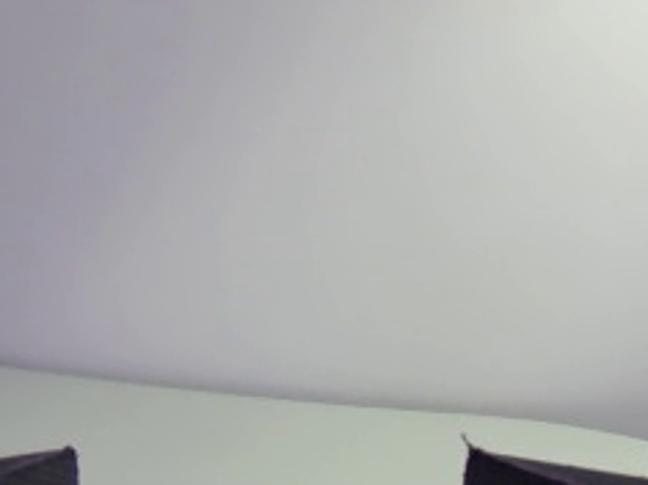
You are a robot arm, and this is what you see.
Tell me the distance from the viewpoint to pixel column 285, row 188.
Options: 31 in | 19 in
31 in
At what distance from the camera does pixel column 216, row 28 appear?
Options: 17 in | 30 in
30 in
Calculate the distance from pixel column 274, row 321 to pixel column 635, row 62.
Options: 48 in | 23 in
23 in
For this image, determine the depth of pixel column 274, row 321.
Options: 5 in | 32 in | 9 in | 17 in
32 in
I want to know how far pixel column 210, row 406 is from the camera.
Options: 57 in | 30 in
30 in
